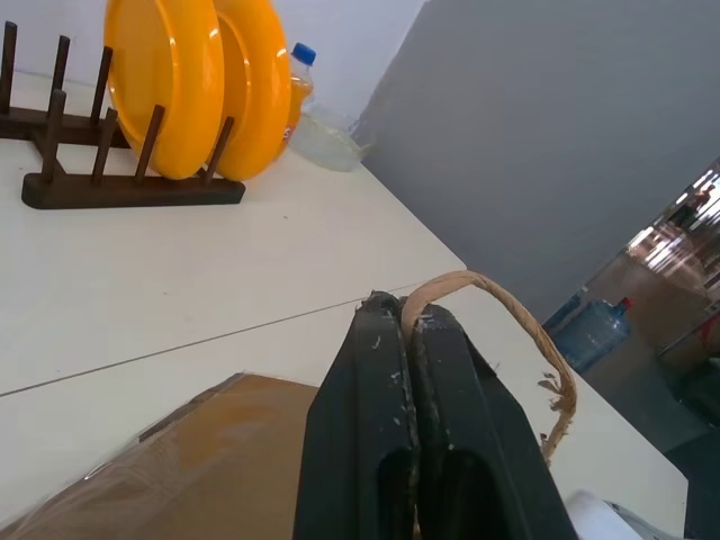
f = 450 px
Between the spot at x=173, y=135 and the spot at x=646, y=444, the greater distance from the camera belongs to the spot at x=646, y=444.
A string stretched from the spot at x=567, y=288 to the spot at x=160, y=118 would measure 26.4 inches.
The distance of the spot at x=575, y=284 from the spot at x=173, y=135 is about 26.0 inches.
